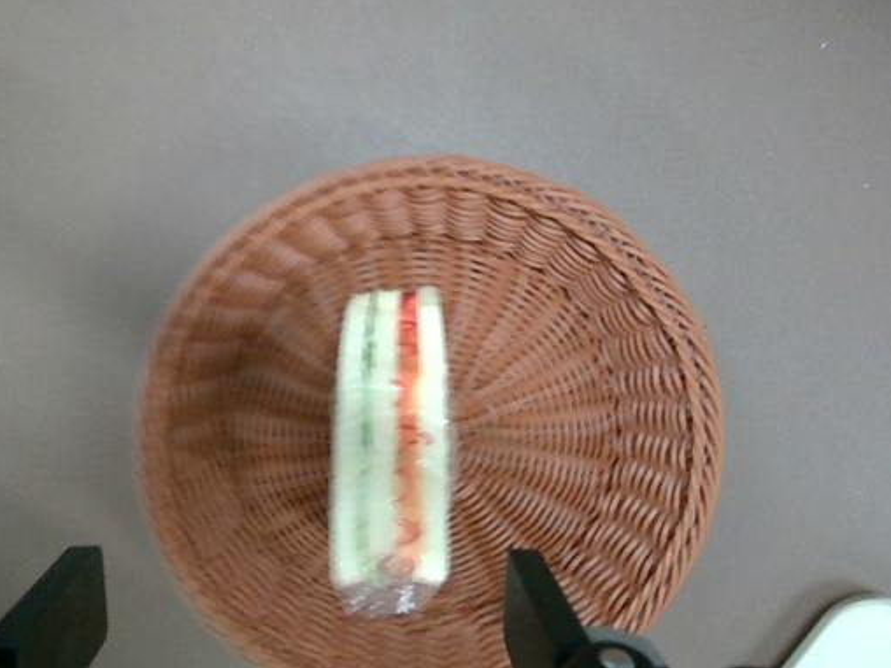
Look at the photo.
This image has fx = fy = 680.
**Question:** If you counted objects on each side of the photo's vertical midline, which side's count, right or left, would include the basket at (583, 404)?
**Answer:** right

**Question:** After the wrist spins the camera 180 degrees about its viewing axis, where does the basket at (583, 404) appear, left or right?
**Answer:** left

